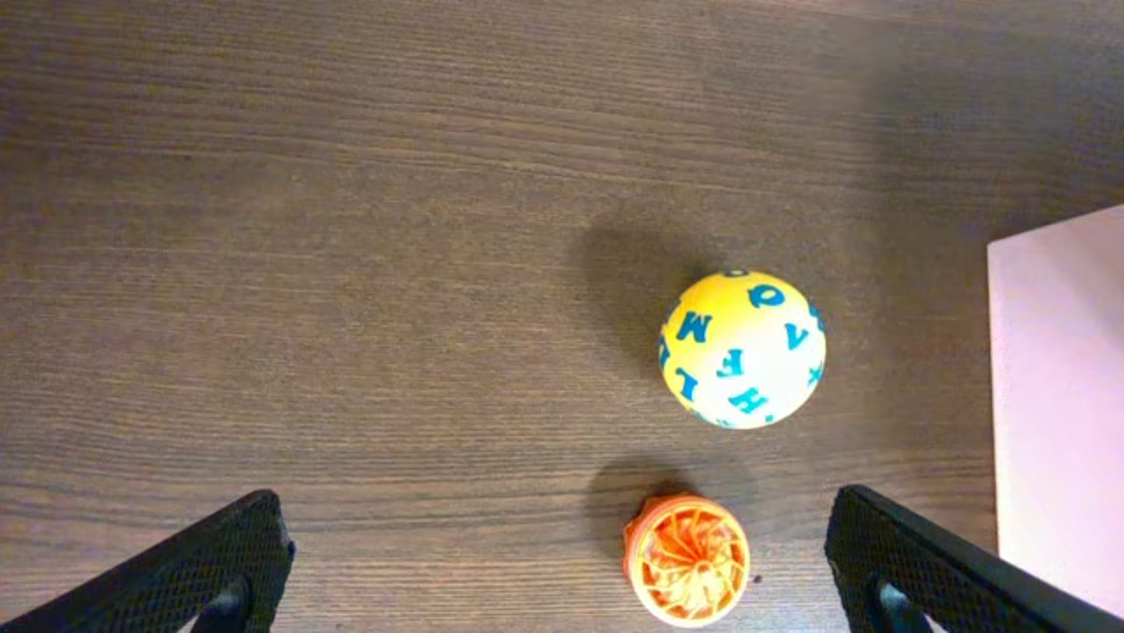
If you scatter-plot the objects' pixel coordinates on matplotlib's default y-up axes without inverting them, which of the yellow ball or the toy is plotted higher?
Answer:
The toy
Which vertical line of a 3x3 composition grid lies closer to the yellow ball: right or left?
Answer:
Right
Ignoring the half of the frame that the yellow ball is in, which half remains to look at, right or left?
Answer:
Left
